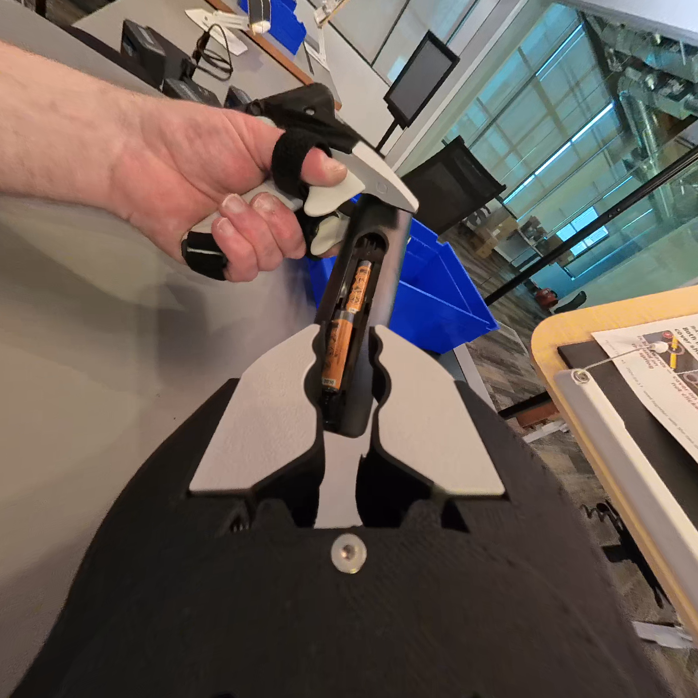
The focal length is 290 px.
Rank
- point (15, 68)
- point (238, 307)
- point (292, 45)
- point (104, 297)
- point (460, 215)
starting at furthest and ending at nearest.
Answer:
point (292, 45), point (460, 215), point (238, 307), point (104, 297), point (15, 68)

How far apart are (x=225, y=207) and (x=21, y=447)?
16.9 cm

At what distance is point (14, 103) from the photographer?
146 millimetres

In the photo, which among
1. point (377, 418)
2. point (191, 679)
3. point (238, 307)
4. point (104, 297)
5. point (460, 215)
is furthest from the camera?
point (460, 215)

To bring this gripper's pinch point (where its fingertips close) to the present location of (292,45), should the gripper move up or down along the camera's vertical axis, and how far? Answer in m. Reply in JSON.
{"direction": "up", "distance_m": 1.441}

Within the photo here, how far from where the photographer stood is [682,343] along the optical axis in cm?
25.9

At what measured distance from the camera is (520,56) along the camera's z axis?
396.9 centimetres

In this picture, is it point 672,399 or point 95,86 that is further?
point 672,399

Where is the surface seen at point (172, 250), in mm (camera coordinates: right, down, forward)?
(-118, -66, 196)

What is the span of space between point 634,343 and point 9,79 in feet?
1.51

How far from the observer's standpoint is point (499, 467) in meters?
0.07

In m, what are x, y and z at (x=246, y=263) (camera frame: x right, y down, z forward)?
(-0.068, -0.057, 0.194)

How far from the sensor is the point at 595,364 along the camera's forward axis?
0.26 m

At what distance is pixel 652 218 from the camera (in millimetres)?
4599

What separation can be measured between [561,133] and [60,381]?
6.90m

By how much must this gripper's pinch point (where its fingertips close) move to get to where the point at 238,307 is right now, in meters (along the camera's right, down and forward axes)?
(-0.111, -0.034, 0.150)

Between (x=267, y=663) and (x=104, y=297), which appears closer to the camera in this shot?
(x=267, y=663)

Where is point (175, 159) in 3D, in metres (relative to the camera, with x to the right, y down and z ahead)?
(-0.102, -0.111, 0.171)

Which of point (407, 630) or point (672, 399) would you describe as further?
point (672, 399)

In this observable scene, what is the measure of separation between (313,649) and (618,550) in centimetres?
220.6

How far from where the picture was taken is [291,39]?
138.0 cm

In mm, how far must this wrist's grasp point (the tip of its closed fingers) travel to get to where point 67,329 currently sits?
193

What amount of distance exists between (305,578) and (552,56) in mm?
6312

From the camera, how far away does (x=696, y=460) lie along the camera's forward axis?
204 millimetres

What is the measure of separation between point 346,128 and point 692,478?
0.33m

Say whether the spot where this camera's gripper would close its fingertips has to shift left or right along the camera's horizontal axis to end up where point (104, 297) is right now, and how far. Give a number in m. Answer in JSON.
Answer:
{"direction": "left", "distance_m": 0.183}

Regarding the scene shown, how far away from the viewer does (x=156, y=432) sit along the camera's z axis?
19.3cm
